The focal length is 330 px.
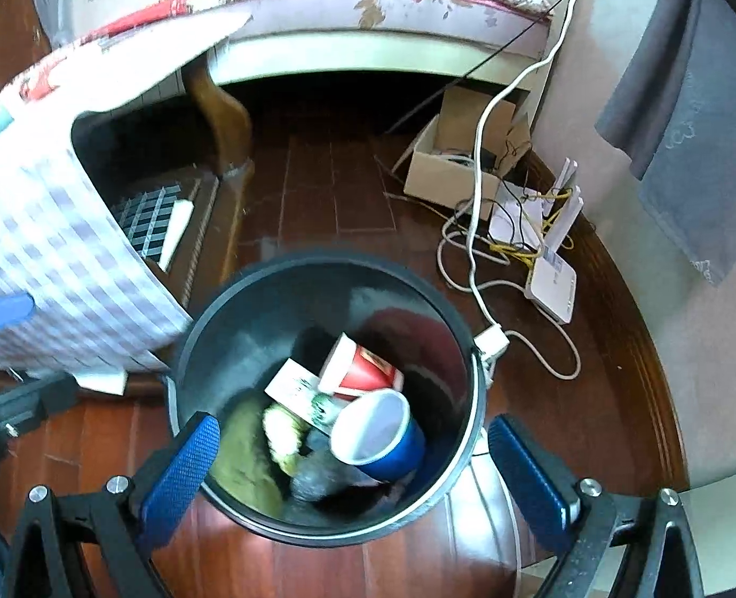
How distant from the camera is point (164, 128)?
58.8 cm

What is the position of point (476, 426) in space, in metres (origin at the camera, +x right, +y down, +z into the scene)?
(0.077, 0.087, 0.207)

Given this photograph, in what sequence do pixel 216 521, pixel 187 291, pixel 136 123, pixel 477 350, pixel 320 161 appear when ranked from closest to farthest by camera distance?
pixel 477 350, pixel 216 521, pixel 187 291, pixel 136 123, pixel 320 161

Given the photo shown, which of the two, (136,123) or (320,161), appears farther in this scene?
(320,161)

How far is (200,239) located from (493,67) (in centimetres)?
75.7

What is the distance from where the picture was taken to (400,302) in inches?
11.88

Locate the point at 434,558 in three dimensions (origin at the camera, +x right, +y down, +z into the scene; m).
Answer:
(0.094, 0.343, 0.331)

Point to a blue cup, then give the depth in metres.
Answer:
[380, 437], 0.290 metres

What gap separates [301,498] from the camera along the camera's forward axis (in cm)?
31.6

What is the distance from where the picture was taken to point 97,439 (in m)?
0.375

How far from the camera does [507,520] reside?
359 mm

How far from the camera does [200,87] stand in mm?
458

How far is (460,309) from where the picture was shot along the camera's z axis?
1.825 feet

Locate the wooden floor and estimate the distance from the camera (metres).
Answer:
[327,589], 0.299 metres

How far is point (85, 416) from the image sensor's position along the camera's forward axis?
0.393 metres

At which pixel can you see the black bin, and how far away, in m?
(454,323), 0.256 m

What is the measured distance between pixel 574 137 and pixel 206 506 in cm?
103.3

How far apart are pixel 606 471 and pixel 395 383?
43.1 centimetres

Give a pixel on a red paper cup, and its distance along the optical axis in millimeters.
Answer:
[366, 371], 341 millimeters

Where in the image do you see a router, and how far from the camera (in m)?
[553, 285], 0.553 m

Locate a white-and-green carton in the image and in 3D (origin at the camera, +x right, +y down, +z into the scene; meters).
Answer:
[303,392], at (-0.076, 0.111, 0.375)

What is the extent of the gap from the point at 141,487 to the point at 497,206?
2.433ft

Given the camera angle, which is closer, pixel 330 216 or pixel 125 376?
pixel 125 376
